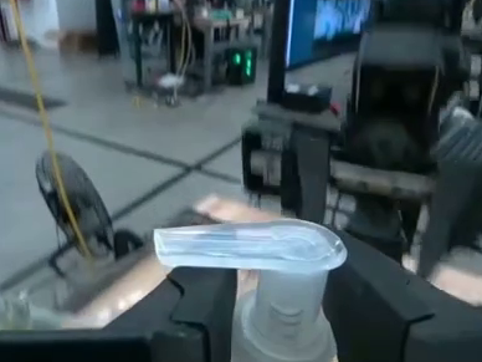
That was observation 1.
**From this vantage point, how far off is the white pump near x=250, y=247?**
0.3 feet.

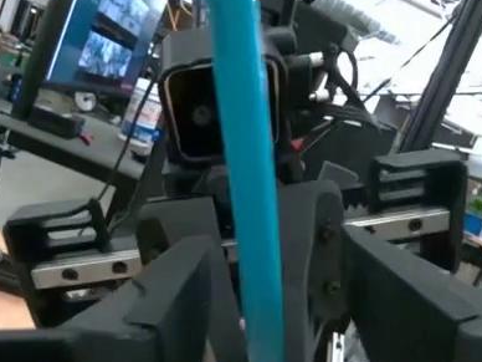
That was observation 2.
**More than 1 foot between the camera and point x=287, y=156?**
nope

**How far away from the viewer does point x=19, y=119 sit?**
The depth is 3.3 feet.

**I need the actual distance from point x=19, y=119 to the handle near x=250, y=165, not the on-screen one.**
Approximately 3.7 feet.

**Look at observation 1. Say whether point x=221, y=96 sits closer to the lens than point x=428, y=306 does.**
nope

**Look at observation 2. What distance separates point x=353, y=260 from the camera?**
Point x=353, y=260 sits about 0.3 feet away.

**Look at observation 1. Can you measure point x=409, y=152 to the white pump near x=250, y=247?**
Close to 0.6 feet.

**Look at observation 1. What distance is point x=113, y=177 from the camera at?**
That's 9.6 feet.

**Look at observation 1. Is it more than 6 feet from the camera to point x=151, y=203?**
yep

